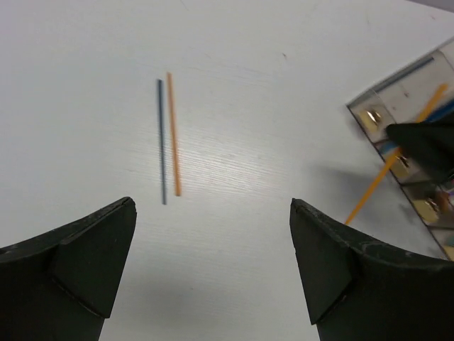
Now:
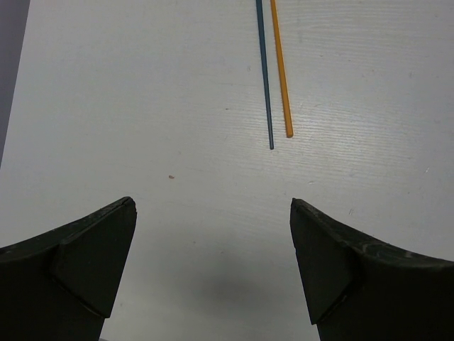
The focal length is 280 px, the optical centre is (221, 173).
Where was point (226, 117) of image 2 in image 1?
[129, 178]
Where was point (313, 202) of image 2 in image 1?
[194, 246]
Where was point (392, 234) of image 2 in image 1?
[247, 267]
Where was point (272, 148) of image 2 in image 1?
[164, 204]
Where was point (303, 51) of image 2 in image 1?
[190, 132]
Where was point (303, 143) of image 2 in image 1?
[188, 201]
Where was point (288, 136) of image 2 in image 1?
[177, 195]
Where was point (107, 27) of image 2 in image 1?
[21, 89]
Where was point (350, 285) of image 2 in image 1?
on the gripper
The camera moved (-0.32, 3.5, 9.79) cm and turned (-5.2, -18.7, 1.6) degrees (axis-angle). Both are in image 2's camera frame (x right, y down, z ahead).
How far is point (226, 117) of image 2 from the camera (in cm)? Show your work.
Same point in image 1: (129, 178)
Lens distortion: small
Without the rotation = (129, 178) rotated by (5.2, 18.7, -1.6) degrees = (223, 154)
Disparity in y = 154 - 117 = 37 px
Pixels from centre = 154 - 173 = -19 px
Depth = (focal length * move down - pixels from centre * move ahead) / disparity = (280 * 3.5 - (-19) * 9.79) / 37 = (980 - (-186.01)) / 37 = 1166.01 / 37 = 31.5 cm
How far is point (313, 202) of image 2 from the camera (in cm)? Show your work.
Same point in image 1: (194, 246)
Lens distortion: small
Without the rotation = (194, 246) rotated by (5.2, 18.7, -1.6) degrees = (288, 220)
Disparity in x = 288 - 313 = -25 px
Pixels from centre = 288 - 221 = 67 px
Depth = (focal length * move right - pixels from centre * move ahead) / disparity = (280 * (-0.32) - 67 * 9.79) / (-25) = (-89.6 - 655.93) / (-25) = -745.53 / (-25) = 29.8 cm
